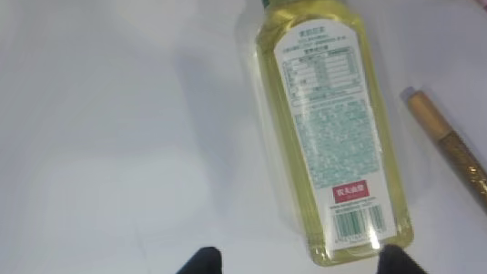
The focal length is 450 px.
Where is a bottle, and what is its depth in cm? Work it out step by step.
Position in the image: (326, 103)
Edge pixels: (273, 116), (379, 89)
Size in pixels = sqrt((379 - 273)**2 + (116 - 89)**2) = 109 px
Actual size ~ 5.9 cm
Distance from the camera = focal length * actual size / size in pixels = 450 * 5.9 / 109 = 24.4 cm
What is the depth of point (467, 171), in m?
0.287
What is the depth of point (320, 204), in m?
0.234
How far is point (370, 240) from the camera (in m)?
0.234
